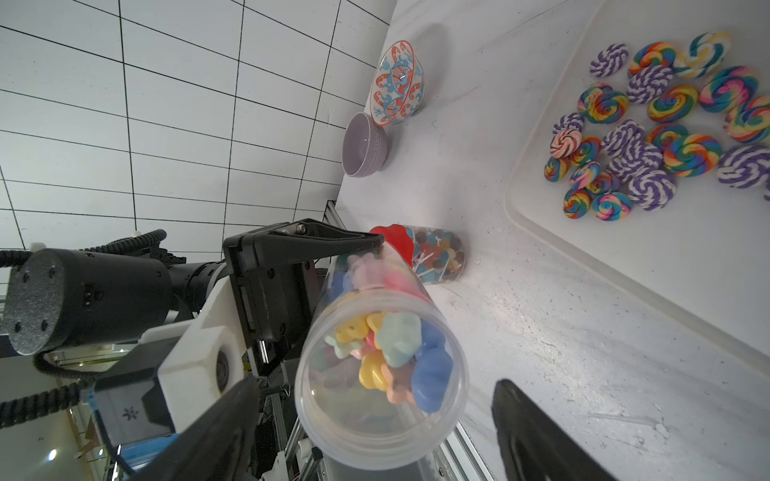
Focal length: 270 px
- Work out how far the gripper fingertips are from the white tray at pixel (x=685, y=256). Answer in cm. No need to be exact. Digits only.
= 26
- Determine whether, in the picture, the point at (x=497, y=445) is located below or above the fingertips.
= below
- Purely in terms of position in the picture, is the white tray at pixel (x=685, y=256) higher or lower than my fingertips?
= higher
